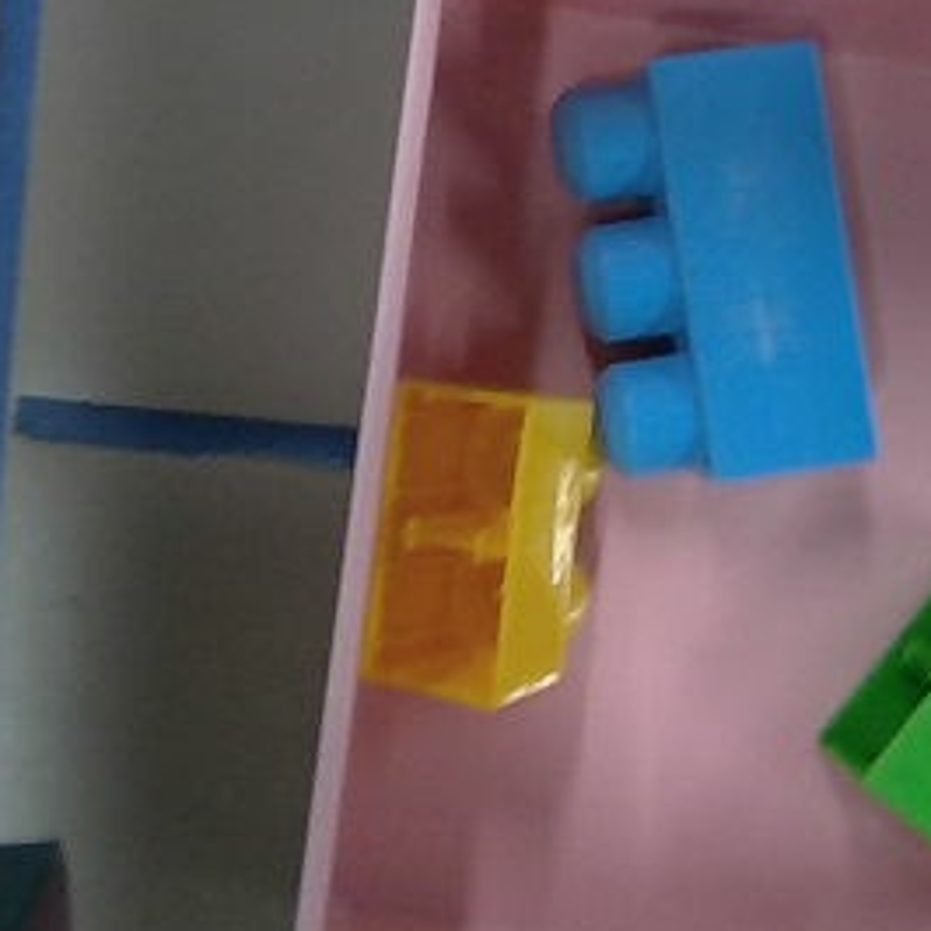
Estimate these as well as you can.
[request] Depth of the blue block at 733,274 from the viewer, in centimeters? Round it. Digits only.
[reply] 35
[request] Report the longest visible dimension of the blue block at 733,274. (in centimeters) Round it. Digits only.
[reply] 9
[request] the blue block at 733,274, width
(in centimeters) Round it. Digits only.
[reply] 6
